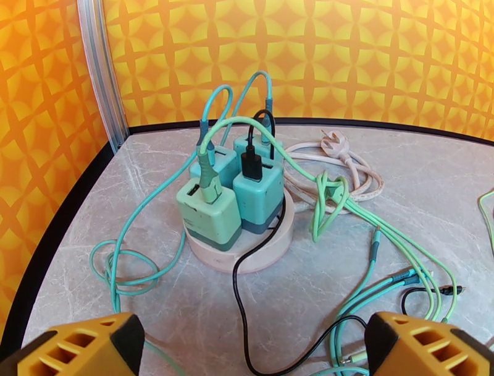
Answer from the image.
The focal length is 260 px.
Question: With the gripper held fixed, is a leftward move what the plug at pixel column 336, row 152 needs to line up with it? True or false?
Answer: True

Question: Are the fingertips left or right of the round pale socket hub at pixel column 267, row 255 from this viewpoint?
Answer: Left

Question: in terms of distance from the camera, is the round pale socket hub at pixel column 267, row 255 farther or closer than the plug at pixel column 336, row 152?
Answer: Closer

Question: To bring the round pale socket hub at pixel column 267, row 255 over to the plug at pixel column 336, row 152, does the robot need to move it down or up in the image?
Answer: Up

